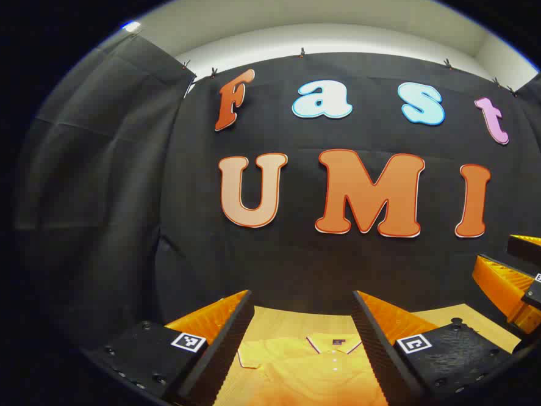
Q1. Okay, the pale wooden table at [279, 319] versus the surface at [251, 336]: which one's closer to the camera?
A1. The surface at [251, 336].

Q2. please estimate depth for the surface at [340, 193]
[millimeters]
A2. 627 mm.

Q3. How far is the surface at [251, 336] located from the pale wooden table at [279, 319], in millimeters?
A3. 148 mm.

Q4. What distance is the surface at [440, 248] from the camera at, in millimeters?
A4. 486 mm.

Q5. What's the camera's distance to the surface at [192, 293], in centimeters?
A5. 79.4 cm.

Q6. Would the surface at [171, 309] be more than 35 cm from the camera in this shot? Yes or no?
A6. Yes.

